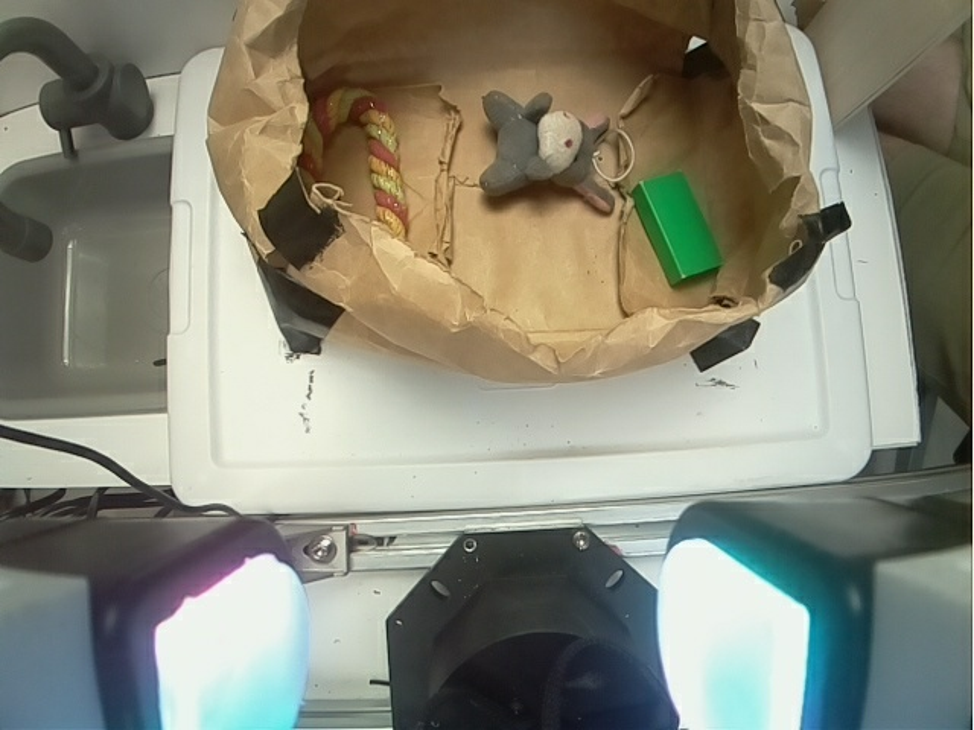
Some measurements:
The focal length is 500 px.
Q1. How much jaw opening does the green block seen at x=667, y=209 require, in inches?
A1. Approximately 1.3 in

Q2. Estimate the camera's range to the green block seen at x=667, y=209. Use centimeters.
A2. Approximately 27.7 cm

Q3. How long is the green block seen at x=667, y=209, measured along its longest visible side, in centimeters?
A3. Approximately 6.0 cm

